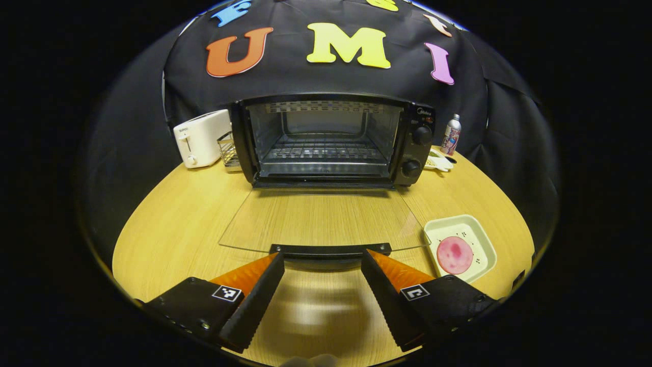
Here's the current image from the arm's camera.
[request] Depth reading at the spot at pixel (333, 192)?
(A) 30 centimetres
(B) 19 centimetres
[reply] (A) 30 centimetres
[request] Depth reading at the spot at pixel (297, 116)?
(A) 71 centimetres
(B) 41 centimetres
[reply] (B) 41 centimetres
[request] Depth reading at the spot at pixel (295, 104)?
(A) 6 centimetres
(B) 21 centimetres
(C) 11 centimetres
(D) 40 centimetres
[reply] (B) 21 centimetres
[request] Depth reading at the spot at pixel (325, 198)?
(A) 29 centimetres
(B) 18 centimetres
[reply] (A) 29 centimetres
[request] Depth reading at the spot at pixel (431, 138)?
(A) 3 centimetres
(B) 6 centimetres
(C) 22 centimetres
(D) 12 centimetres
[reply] (C) 22 centimetres
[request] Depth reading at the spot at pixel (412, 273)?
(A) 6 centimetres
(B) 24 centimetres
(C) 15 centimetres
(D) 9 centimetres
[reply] (D) 9 centimetres
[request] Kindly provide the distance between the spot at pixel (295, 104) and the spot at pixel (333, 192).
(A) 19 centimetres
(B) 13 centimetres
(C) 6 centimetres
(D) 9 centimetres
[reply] (A) 19 centimetres
